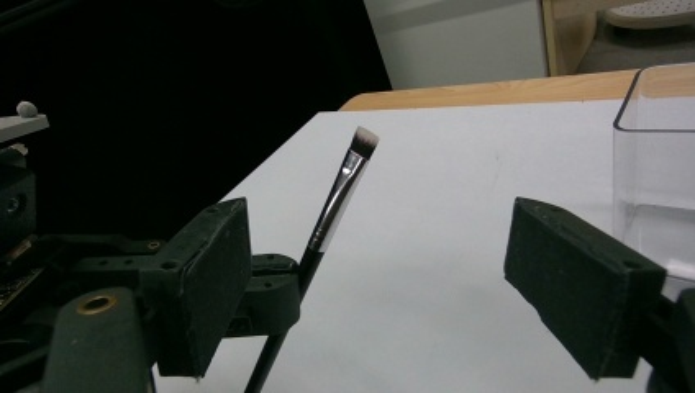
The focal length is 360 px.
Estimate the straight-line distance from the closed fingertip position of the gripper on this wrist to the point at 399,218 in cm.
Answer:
22.7

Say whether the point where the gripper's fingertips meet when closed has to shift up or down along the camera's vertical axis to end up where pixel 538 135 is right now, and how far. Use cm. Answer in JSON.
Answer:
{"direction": "up", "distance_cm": 6.6}

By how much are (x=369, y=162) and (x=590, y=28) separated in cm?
173.3

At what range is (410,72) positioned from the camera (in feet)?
5.59

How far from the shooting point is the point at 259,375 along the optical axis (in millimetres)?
163

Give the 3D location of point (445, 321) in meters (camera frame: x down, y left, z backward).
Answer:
(0.084, -0.066, -0.237)

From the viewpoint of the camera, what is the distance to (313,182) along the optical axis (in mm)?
453

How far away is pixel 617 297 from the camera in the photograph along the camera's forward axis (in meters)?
0.06

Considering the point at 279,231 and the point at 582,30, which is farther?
the point at 582,30

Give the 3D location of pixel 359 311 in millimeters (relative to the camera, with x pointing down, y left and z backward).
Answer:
(88, -10, -272)

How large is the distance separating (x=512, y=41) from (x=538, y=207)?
1.52 m

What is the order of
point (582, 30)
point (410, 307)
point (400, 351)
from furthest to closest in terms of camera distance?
point (582, 30) → point (410, 307) → point (400, 351)

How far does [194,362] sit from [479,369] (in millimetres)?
187

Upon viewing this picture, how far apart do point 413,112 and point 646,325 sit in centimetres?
44.8

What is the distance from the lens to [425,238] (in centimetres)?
30.2

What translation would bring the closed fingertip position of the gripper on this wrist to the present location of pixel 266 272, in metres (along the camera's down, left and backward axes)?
(0.024, 0.041, -0.029)

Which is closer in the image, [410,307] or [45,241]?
[45,241]

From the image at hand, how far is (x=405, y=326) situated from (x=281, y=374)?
3.83 inches

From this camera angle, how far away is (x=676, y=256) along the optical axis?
7.48 inches

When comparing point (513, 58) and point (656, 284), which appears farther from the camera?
point (513, 58)

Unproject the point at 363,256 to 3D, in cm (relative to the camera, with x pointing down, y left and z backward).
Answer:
(5.3, -1.5, -31.6)

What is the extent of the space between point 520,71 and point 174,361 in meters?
1.62

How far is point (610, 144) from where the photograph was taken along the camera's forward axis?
29.4cm

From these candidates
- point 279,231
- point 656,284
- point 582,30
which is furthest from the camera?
point 582,30

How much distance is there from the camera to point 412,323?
24.6 centimetres

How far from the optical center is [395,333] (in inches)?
9.66

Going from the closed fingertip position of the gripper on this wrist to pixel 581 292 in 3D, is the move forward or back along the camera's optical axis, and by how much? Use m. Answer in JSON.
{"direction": "back", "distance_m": 0.041}
